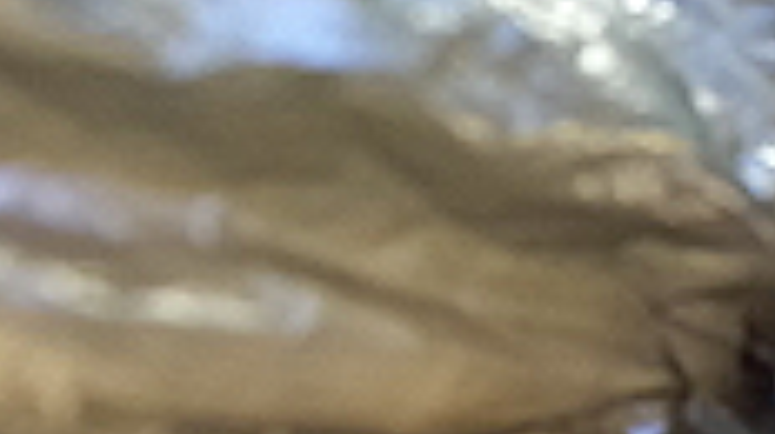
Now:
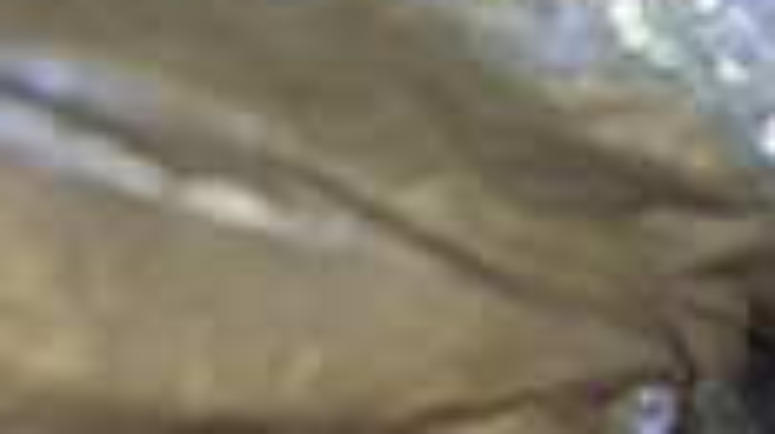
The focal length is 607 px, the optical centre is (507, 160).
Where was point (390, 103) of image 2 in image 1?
moved
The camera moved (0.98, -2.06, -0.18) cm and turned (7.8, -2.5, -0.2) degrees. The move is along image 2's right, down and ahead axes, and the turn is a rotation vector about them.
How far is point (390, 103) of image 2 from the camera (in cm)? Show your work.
In image 1: it moved, so can't triangulate
Estimated depth ≈ 7.1 cm
